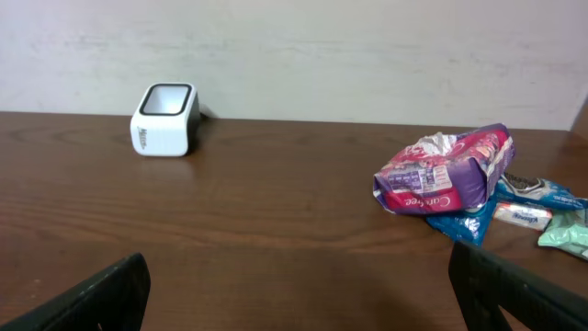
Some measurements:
**Of the surface at (x=332, y=143) and the surface at (x=376, y=176), which lies nearer to the camera?**
surface at (x=376, y=176)

**Range to the surface at (x=322, y=155), in meters?**
0.495

**Depth reading at the surface at (x=243, y=183), in meters?**
0.424

**In three-dimensional space, how far apart are the surface at (x=376, y=176) and the surface at (x=332, y=143), in meters?**
0.174

**I'm trying to figure out if the surface at (x=75, y=82) or the surface at (x=347, y=175) is closer to the camera. Which?**
surface at (x=347, y=175)

